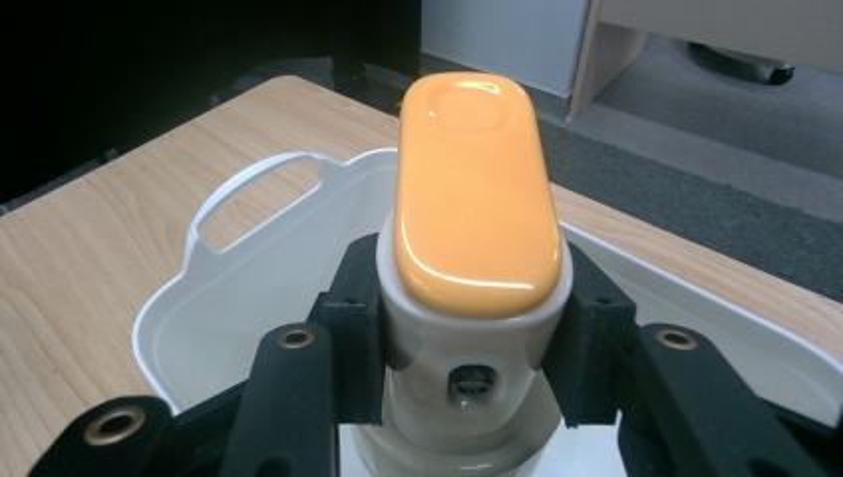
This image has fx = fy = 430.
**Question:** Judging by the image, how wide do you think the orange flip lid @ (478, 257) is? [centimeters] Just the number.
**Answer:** 2.7

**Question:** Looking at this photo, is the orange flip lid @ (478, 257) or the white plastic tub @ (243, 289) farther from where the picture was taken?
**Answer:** white plastic tub

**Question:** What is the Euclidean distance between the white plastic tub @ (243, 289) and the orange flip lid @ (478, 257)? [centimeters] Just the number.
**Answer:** 19.4

